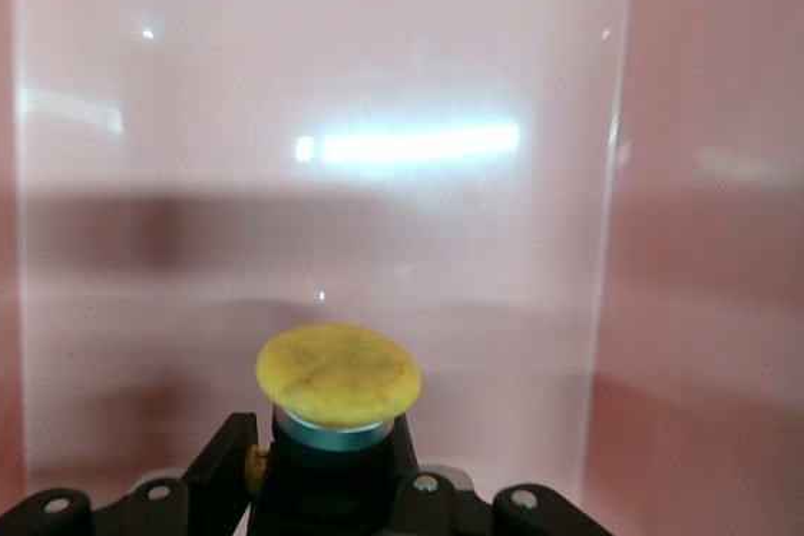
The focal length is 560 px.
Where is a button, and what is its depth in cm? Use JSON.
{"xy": [336, 390], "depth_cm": 12.2}
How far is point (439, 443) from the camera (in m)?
0.213
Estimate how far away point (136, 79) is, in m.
0.195
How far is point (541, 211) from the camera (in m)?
0.204
